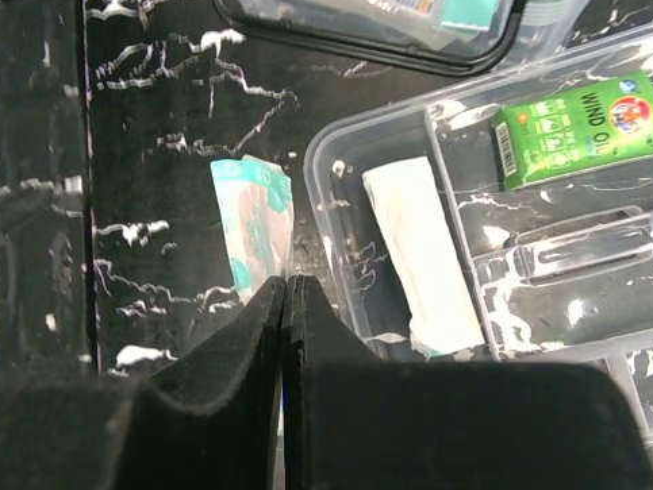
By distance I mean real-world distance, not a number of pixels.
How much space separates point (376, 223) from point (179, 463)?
217 millimetres

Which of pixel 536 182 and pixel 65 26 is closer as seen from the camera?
pixel 536 182

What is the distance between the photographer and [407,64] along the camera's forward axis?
0.602ft

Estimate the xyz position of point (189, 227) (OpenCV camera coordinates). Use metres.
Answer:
(-0.069, -0.009, 0.269)

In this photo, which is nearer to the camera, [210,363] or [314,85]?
[210,363]

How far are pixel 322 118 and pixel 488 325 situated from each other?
0.123 metres

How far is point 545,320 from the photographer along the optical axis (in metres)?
0.234

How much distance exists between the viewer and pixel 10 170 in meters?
0.294

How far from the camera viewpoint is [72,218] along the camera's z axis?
286 millimetres

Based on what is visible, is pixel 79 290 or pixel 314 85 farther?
pixel 79 290

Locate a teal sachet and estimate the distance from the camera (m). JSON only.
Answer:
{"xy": [250, 220], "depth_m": 0.146}

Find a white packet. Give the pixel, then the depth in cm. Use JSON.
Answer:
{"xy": [423, 254], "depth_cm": 23.5}

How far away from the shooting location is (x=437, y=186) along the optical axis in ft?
0.797

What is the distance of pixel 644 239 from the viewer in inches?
8.01

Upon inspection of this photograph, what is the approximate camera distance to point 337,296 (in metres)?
0.253

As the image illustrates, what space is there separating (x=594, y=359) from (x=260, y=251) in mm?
162

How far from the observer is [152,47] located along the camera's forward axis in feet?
0.905

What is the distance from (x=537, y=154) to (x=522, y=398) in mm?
200

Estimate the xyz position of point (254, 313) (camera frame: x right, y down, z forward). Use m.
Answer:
(-0.015, 0.014, 0.110)

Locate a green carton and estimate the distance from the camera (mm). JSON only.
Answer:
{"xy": [580, 124], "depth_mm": 211}
